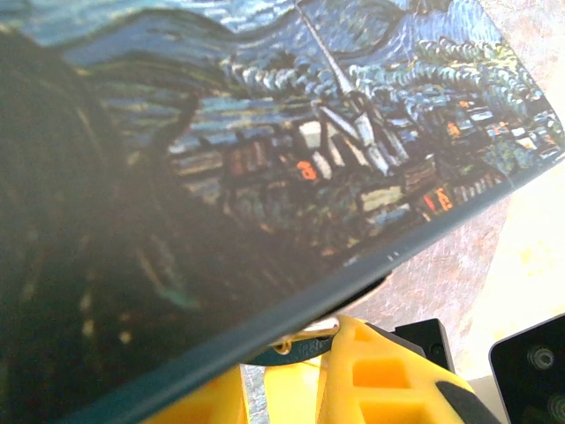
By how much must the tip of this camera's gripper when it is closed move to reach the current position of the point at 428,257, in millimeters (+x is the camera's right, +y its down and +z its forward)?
(160, 13, 278)

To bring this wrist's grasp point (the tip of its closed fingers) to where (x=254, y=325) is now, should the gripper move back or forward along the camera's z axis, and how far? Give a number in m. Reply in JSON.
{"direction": "back", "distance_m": 0.033}

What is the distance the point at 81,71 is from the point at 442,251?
40.4 cm

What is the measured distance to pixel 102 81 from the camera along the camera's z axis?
0.203 ft

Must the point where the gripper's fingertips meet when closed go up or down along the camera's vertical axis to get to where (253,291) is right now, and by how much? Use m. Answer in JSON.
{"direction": "up", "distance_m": 0.021}

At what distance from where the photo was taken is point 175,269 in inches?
2.27

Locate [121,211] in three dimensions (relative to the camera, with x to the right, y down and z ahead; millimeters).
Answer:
(-26, 0, 57)

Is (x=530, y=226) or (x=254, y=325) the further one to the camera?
(x=530, y=226)

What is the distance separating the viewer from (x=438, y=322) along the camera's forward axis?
0.561 ft

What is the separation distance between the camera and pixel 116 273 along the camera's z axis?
0.05m

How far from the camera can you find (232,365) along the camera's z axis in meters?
0.06

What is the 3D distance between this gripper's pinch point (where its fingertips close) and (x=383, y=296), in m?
0.26

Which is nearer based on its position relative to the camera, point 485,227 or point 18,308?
point 18,308

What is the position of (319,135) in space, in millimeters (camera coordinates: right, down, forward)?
(9, -17, 76)

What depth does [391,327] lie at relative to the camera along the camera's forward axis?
357 mm

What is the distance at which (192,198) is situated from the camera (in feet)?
0.20

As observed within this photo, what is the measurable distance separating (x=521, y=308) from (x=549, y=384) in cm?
52.8

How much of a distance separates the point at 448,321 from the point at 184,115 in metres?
0.50

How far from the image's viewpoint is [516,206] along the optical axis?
0.57 meters

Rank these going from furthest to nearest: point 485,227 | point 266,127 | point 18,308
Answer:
point 485,227, point 266,127, point 18,308

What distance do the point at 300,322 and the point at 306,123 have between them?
1.64 inches

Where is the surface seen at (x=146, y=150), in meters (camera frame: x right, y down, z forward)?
(-0.023, -0.011, 0.061)

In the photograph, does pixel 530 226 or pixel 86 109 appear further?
pixel 530 226

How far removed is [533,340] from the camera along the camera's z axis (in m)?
0.13

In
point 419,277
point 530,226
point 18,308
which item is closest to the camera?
point 18,308

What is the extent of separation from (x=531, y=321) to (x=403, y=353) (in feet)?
2.03

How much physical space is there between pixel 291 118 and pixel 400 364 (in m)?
0.06
